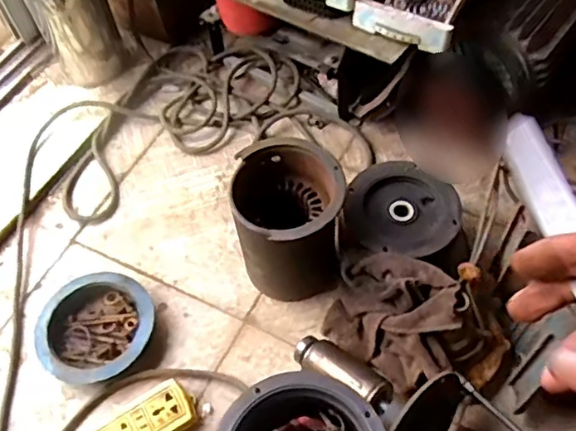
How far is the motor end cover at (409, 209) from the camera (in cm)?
76.3
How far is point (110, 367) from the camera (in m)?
0.788
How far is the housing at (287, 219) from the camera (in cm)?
77.7
